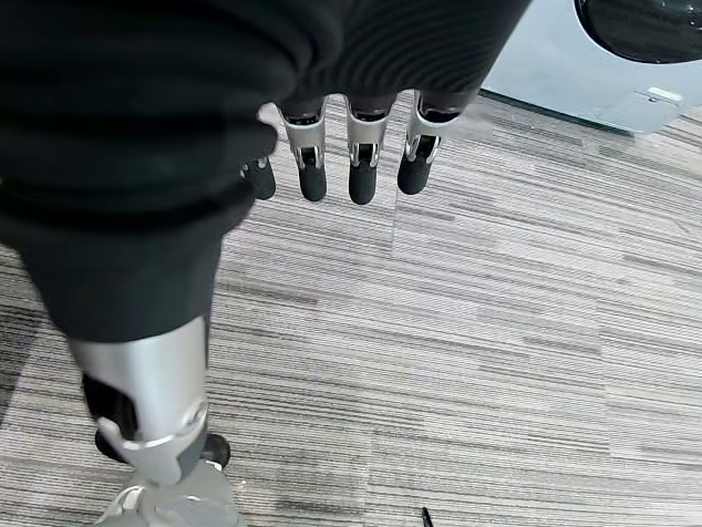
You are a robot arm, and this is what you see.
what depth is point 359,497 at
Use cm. Approximately 51.7 cm.
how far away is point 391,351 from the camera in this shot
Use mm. I'd say 606 mm.
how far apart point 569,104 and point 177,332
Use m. About 1.002 m, straight-line.
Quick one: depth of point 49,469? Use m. Roughly 0.430 m.
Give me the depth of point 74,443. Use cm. It's roughly 44.6 cm from the lens.
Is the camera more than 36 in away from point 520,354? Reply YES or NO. NO
